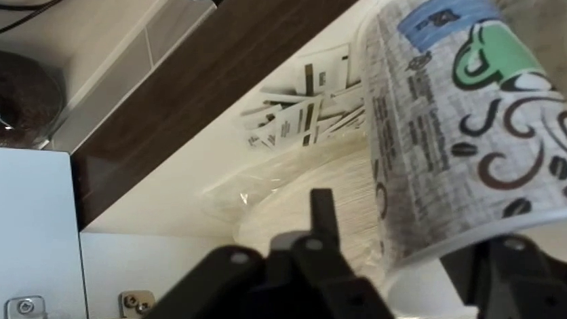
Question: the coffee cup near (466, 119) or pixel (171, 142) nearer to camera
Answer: The coffee cup near (466, 119).

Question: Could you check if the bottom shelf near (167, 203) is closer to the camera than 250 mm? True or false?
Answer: False.

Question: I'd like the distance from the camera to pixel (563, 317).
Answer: Roughly 90 mm.

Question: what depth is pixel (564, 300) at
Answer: Roughly 95 mm.

